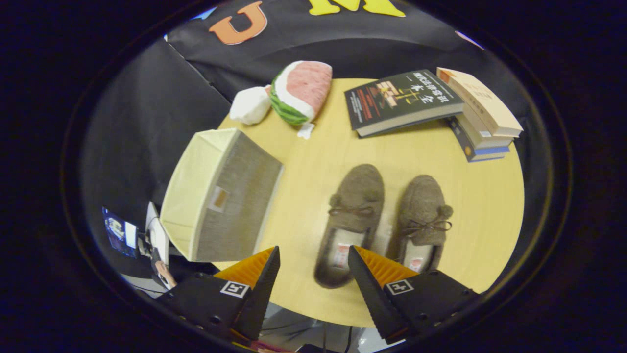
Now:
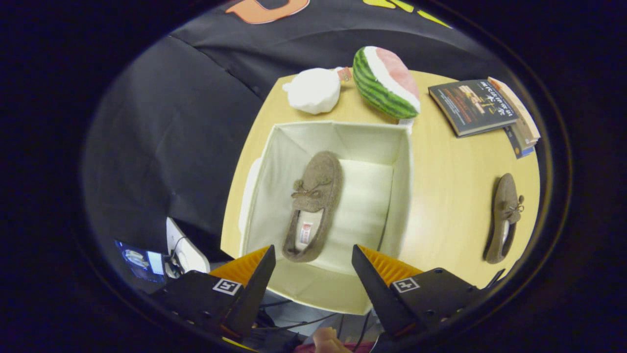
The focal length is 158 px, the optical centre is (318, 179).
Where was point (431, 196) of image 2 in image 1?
[305, 193]
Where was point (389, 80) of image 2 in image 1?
[284, 92]
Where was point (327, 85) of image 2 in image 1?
[250, 102]
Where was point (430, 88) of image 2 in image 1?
[345, 92]
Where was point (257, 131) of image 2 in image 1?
hidden
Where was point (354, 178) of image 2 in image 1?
hidden
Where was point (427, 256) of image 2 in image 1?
[297, 254]
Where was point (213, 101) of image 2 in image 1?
[198, 109]
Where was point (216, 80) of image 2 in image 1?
[201, 91]
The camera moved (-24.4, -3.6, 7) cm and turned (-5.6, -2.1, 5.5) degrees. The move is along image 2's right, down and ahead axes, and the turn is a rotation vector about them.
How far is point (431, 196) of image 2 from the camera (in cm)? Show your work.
In image 1: (305, 193)
Lens distortion: too large to triangulate
Depth by eye ≈ 26.1 cm
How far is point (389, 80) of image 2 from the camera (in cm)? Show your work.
In image 1: (284, 92)
Lens distortion: too large to triangulate
Depth by eye ≈ 23.2 cm
